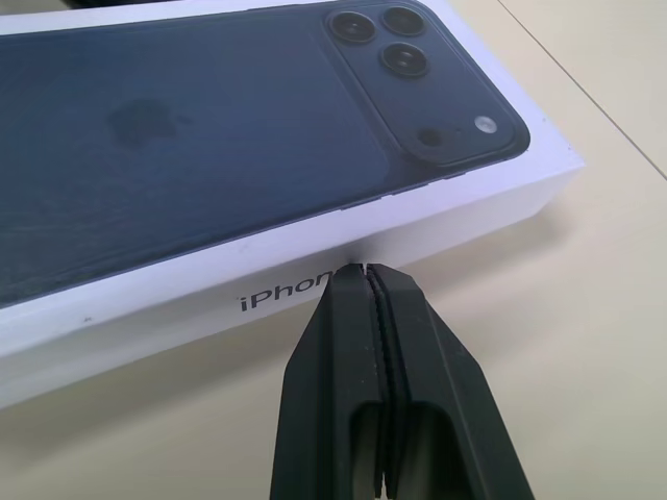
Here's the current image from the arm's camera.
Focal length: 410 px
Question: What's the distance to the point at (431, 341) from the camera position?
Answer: 6.7 cm

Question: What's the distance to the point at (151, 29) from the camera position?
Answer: 11.2 cm

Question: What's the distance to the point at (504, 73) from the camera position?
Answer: 12.8 cm

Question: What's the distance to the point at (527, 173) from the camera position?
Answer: 10.8 cm

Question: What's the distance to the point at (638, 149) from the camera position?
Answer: 17.6 cm

